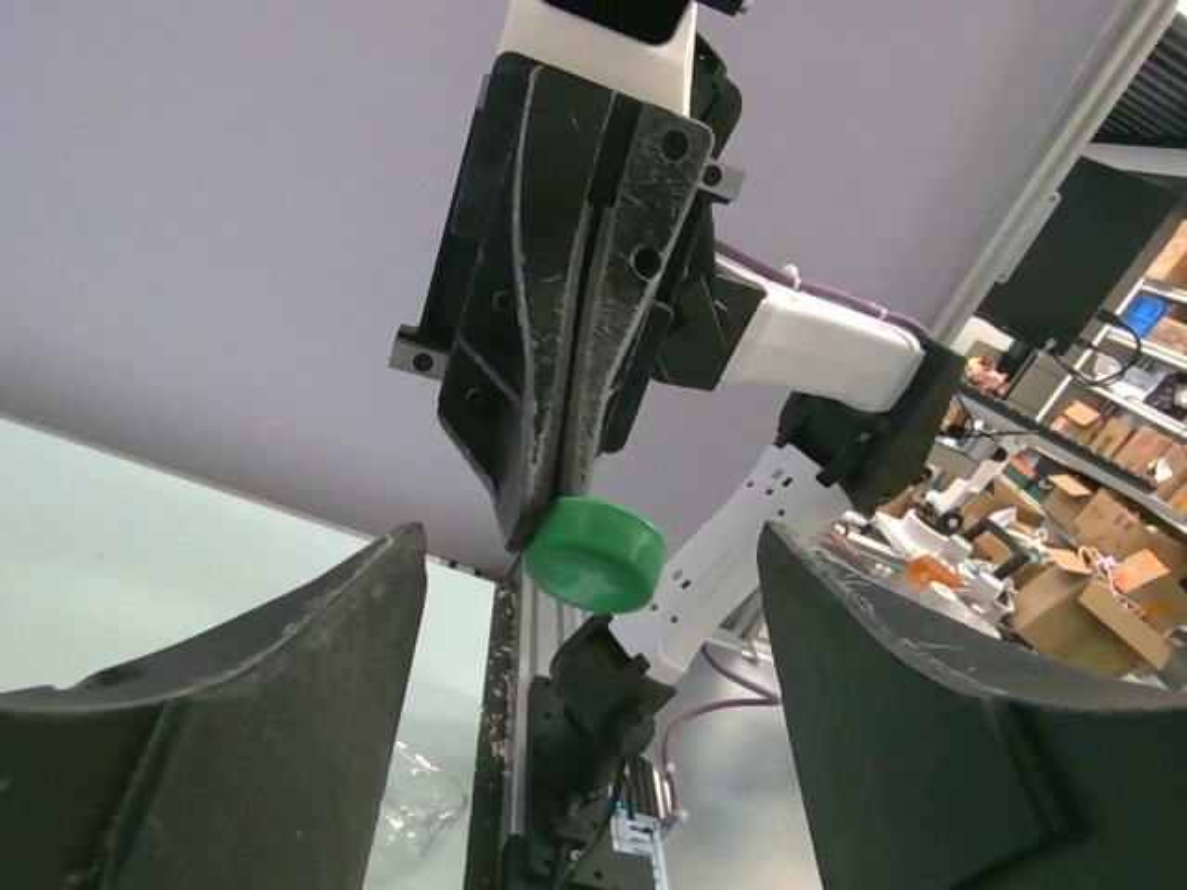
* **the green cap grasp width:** 2.6 cm
